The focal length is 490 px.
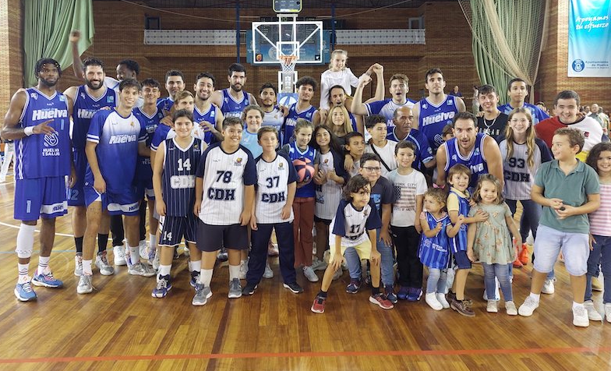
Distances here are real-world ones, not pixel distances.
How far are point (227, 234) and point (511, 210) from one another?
2412 mm

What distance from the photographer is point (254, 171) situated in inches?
148

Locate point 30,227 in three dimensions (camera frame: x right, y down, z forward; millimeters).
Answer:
(-2153, 326, 3832)

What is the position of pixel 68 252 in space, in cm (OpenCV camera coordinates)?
(-258, 73, 535)

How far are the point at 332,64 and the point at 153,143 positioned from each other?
2058 millimetres

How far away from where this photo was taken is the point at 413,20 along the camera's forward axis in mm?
19855

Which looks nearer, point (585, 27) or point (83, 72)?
point (83, 72)

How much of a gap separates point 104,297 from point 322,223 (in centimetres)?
193

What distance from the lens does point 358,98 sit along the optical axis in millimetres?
4629

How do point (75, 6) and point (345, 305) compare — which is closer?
point (345, 305)

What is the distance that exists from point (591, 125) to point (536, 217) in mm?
903

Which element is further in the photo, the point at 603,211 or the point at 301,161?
the point at 301,161

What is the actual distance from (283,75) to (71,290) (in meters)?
10.1

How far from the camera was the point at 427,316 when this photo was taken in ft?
11.3

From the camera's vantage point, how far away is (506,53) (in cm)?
1225

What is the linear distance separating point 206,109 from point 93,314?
6.48 feet

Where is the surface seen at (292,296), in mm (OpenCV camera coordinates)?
(-103, 887, 3902)

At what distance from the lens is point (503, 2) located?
11.7m

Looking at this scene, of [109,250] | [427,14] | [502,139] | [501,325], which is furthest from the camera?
[427,14]

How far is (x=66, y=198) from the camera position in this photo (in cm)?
408

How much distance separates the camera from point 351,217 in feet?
11.9

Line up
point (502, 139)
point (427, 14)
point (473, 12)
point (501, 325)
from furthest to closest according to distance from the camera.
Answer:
point (427, 14), point (473, 12), point (502, 139), point (501, 325)

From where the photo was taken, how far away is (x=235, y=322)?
11.0 ft
